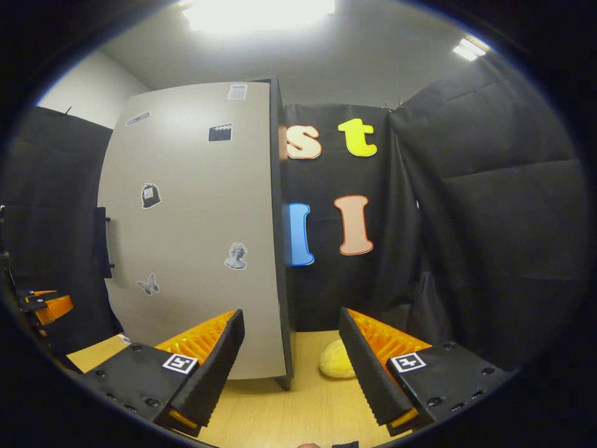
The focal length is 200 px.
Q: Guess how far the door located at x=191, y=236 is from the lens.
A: The depth is 30.8 centimeters.
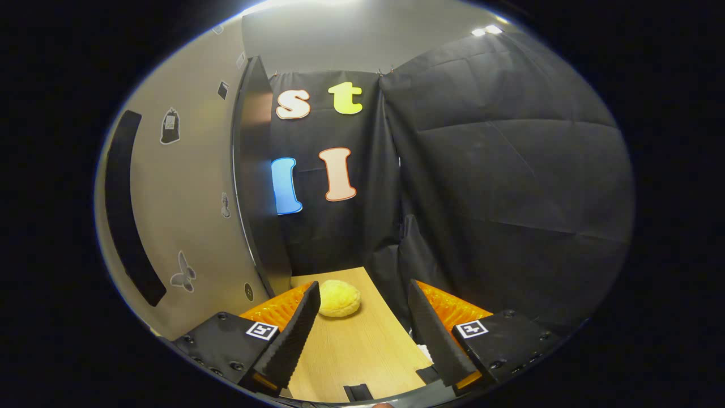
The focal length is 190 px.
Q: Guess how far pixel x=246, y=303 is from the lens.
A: The depth is 22.9 centimeters.
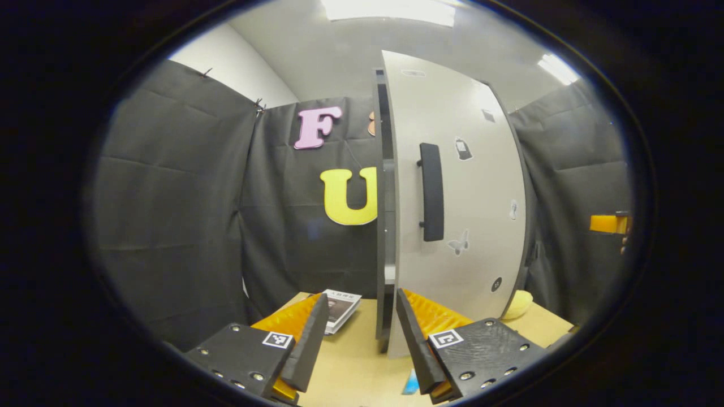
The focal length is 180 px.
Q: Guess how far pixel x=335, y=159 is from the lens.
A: The depth is 94.9 centimeters.
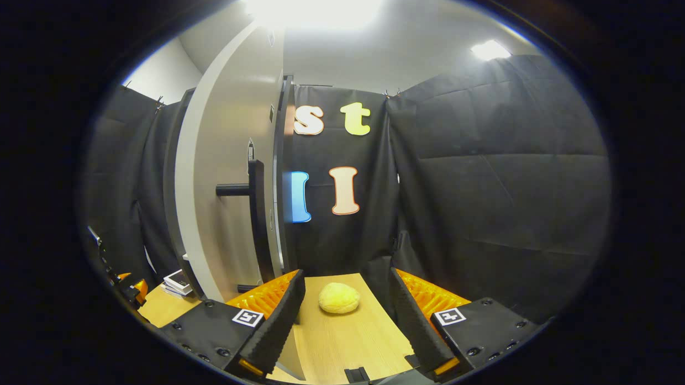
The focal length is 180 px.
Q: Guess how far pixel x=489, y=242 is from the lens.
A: The depth is 47.0 centimeters.
